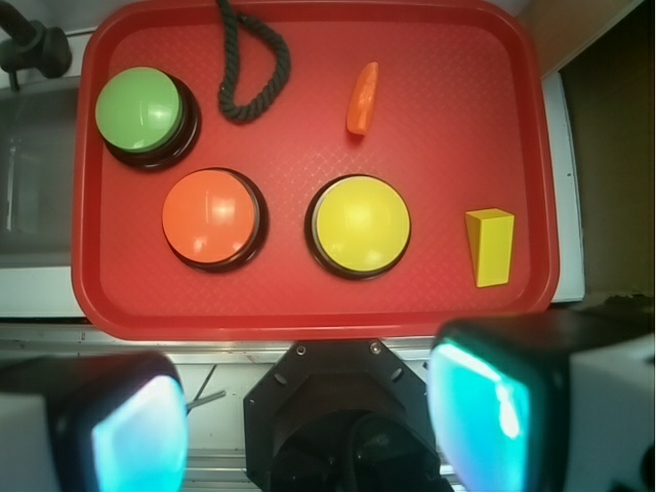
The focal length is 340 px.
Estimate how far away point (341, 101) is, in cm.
30.5
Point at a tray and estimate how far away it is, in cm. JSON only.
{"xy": [456, 138], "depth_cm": 30.4}
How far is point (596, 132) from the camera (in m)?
0.288
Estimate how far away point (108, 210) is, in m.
0.297
